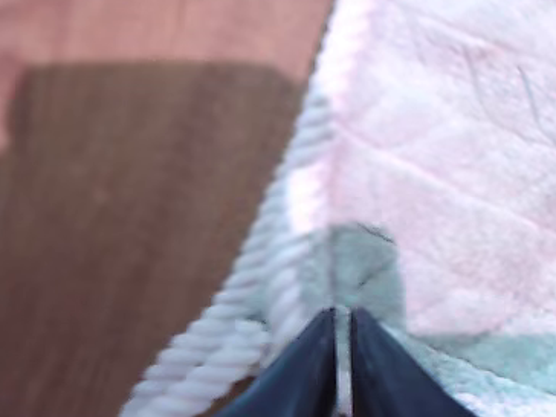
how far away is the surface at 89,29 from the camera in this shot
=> Around 219mm
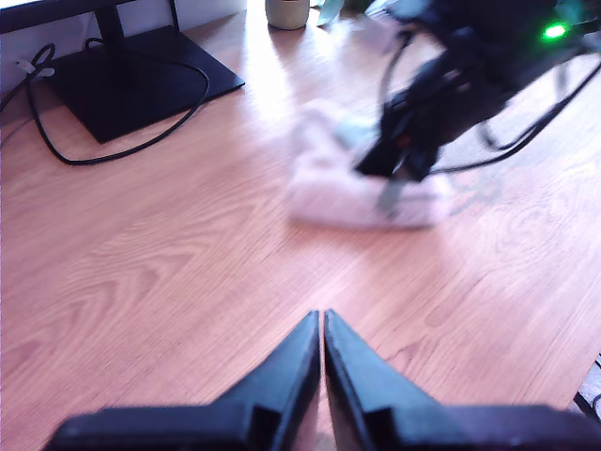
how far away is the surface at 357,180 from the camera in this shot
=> Around 415mm
